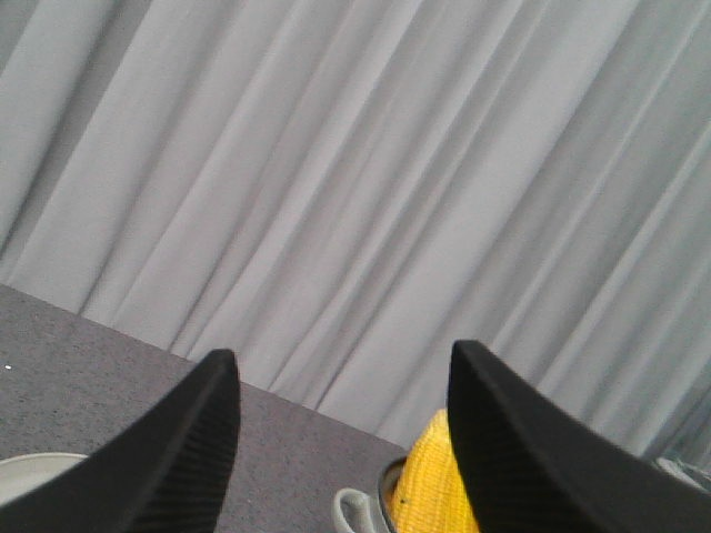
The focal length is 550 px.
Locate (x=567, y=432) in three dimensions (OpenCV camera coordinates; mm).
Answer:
(33, 28, 82)

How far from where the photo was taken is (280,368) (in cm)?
84.6

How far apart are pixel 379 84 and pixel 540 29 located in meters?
0.252

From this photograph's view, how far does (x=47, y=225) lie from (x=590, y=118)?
2.580ft

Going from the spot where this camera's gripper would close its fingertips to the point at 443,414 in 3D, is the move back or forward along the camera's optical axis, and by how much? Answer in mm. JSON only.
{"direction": "forward", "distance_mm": 398}

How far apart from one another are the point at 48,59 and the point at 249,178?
283mm

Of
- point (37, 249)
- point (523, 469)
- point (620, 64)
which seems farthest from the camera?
point (620, 64)

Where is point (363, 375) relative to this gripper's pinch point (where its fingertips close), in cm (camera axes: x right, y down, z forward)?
(3.3, 17.7, 74.6)

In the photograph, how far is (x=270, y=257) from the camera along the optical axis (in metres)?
0.782

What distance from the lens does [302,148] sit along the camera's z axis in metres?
0.784

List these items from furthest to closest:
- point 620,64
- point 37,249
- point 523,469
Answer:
point 620,64, point 37,249, point 523,469

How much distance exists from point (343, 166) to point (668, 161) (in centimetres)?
51.6

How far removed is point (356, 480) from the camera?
0.739m

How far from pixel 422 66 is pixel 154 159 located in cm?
39.6

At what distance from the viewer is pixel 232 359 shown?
111mm

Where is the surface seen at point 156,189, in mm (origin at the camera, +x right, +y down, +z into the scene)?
(-258, -76, 765)

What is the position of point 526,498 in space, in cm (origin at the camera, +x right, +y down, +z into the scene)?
(2.6, 3.6, 8.0)

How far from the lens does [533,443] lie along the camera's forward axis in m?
0.079

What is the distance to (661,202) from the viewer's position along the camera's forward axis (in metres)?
0.878

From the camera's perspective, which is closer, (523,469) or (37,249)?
(523,469)

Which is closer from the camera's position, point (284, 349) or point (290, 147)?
point (290, 147)

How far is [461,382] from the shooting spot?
11.0cm

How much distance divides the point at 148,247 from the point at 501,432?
745mm

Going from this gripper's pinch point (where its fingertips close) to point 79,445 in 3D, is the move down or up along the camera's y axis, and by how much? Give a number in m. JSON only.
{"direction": "down", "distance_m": 0.161}

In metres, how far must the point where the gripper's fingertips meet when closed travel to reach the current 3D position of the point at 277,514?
0.537

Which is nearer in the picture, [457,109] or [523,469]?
[523,469]

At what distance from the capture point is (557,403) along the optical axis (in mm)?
967
